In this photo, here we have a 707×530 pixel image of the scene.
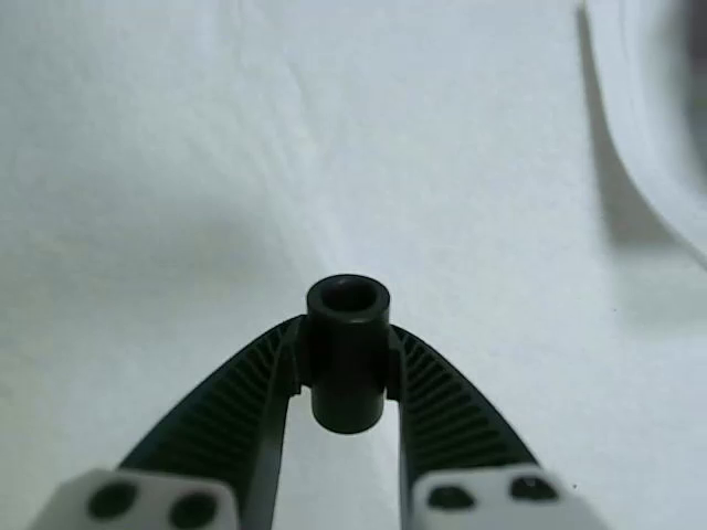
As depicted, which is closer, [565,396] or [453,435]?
[453,435]

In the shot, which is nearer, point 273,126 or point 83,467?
point 273,126

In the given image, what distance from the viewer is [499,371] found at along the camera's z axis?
19.2 centimetres

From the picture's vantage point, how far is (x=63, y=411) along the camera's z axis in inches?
7.58

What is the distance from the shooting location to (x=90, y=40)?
16.7 cm

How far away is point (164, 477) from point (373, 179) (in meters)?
0.123

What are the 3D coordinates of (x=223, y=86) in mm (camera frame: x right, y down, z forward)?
(-48, -61, 170)

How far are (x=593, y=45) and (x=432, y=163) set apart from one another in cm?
6.5

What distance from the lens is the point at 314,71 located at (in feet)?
0.557

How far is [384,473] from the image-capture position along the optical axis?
0.199 metres

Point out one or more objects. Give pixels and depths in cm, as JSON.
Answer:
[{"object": "sleeve", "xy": [350, 370], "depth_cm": 12.3}]

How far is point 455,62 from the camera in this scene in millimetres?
170

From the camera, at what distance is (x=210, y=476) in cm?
8.0

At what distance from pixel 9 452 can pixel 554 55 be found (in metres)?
0.252

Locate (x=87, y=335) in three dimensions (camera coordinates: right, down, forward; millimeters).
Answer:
(-103, 26, 187)

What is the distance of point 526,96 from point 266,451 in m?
0.143

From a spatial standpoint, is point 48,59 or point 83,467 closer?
point 48,59

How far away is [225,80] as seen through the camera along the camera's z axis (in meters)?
0.170
